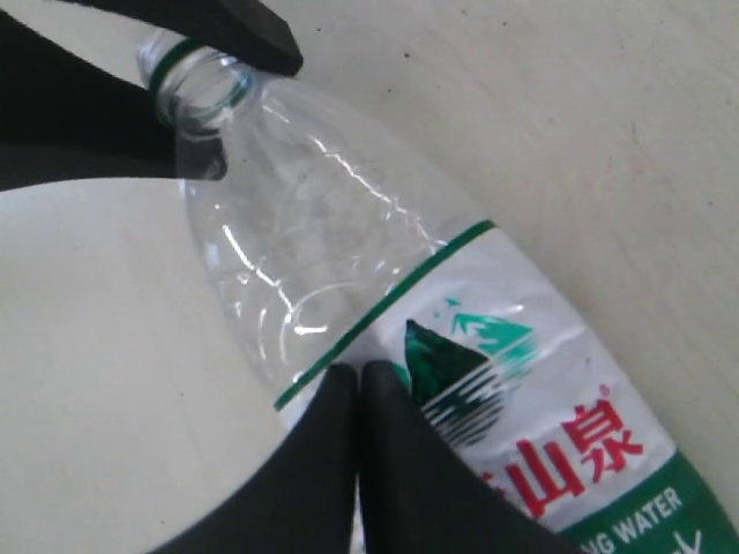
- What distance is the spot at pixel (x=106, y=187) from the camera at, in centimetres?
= 20.2
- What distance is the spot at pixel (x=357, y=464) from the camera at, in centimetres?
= 10.1
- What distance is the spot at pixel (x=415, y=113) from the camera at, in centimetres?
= 14.8
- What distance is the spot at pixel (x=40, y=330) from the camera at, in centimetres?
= 22.0
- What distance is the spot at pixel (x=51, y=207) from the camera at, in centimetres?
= 21.4
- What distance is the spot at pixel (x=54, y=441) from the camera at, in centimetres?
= 21.9
